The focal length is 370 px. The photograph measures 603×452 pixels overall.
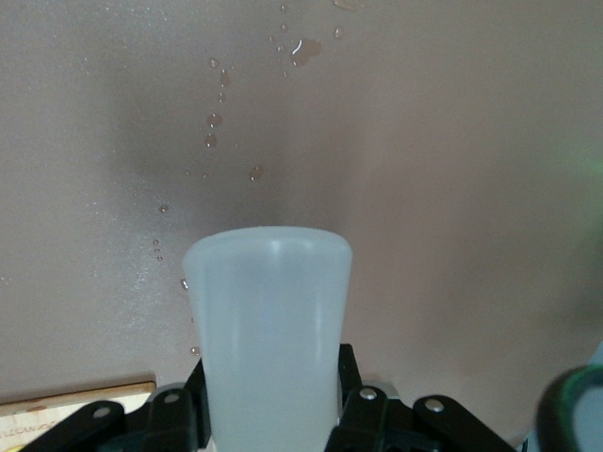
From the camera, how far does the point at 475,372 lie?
637mm

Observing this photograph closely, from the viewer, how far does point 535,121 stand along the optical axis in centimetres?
39.6

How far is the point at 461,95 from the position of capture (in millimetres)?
351

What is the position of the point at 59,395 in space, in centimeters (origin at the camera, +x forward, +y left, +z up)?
(38.3, 25.9, -17.8)

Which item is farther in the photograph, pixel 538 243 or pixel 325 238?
pixel 538 243

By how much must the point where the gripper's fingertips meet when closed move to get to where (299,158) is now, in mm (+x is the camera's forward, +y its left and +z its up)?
(169, -7, 123)

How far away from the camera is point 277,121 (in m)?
0.31

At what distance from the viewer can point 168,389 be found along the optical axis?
0.12 meters

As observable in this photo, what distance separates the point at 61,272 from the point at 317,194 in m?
0.24

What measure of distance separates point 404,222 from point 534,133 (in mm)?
176

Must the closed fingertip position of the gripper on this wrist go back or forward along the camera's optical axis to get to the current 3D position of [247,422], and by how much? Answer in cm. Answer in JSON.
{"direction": "back", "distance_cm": 4.2}

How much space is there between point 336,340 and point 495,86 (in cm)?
33.6

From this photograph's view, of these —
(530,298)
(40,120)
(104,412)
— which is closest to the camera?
(104,412)

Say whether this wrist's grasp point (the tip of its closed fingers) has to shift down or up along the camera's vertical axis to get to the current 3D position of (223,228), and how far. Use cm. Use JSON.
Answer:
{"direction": "up", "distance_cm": 5.9}

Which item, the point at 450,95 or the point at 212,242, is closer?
the point at 212,242

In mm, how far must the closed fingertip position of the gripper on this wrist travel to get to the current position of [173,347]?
281

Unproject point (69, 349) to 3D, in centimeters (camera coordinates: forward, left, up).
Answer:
(36.1, 23.5, -12.3)

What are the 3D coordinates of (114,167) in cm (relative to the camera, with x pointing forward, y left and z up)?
(28.8, 15.1, 4.8)

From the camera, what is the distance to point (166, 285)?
359mm

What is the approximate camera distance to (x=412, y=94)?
0.34m

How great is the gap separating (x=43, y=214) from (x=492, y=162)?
0.44m

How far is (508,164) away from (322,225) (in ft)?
0.75

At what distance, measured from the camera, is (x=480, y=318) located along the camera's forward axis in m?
0.56

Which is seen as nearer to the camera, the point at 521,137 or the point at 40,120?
the point at 40,120

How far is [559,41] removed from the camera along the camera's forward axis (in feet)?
1.16

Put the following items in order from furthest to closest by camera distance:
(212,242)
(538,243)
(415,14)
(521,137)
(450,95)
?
(538,243)
(521,137)
(450,95)
(415,14)
(212,242)

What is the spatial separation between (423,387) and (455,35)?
53.1cm
